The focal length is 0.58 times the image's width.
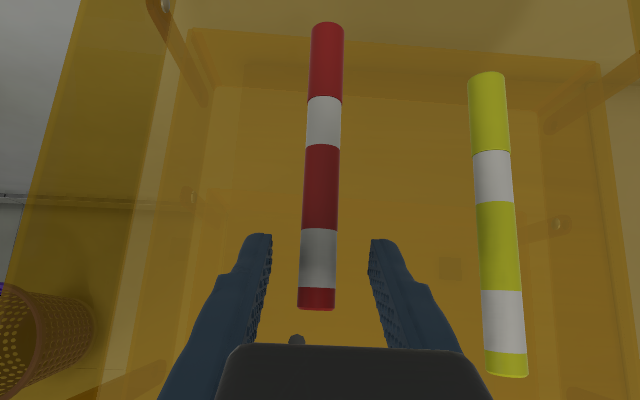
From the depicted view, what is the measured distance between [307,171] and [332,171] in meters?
0.011

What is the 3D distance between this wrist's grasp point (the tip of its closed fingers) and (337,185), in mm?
31

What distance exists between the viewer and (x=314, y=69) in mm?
179

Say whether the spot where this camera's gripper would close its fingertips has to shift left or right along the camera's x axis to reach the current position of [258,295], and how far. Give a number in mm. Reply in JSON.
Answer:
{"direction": "left", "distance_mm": 20}

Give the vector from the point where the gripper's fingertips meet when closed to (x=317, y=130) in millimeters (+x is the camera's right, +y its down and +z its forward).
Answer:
(-1, -55, 3)

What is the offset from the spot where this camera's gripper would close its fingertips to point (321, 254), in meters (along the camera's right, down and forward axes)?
(0.000, -0.001, -0.011)

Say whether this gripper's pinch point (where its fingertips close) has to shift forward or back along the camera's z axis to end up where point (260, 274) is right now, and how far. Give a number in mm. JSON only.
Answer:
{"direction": "back", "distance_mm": 38}

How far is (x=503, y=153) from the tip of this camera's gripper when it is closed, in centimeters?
9.4

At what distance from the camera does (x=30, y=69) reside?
17.33 inches

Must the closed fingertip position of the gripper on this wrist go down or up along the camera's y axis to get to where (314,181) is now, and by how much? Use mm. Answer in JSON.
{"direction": "up", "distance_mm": 32}

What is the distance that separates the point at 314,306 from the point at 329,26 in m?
0.130

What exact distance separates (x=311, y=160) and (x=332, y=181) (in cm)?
1.3

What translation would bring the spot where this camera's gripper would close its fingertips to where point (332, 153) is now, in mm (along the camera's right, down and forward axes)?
(5, -44, 1)

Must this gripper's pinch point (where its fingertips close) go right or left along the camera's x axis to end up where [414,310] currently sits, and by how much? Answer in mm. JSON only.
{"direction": "right", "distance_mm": 28}

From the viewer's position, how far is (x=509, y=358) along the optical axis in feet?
0.489

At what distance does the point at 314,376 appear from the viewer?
43 mm

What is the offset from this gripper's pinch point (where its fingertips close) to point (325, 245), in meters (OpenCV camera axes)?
(0.002, -0.005, -0.009)

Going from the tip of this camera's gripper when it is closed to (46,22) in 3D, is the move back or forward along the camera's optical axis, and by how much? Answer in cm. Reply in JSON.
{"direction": "forward", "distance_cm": 19.3}

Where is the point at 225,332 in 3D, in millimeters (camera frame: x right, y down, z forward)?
(-24, 34, 98)

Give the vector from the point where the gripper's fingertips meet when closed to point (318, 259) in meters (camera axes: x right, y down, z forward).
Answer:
(-0.001, 0.001, -0.011)
